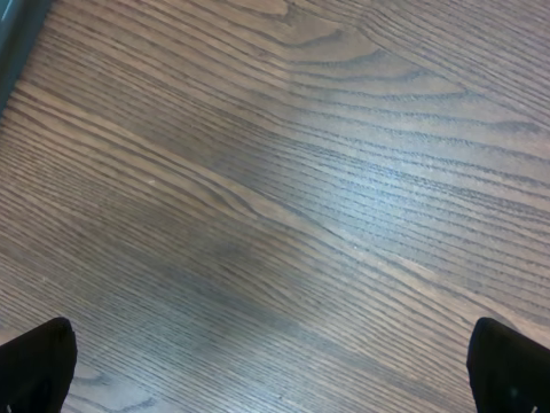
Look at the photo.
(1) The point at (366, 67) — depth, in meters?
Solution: The camera sees the point at (366, 67) at a depth of 0.252 m.
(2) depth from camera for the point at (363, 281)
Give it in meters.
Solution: The camera is separated from the point at (363, 281) by 0.258 m.
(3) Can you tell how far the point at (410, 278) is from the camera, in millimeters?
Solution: The point at (410, 278) lies at roughly 258 mm from the camera.
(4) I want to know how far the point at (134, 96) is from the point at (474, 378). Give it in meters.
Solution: In the real scene, the point at (134, 96) and the point at (474, 378) are separated by 0.245 m, point to point.
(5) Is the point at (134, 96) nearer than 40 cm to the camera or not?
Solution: Yes
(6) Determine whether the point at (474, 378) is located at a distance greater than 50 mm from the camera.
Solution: Yes
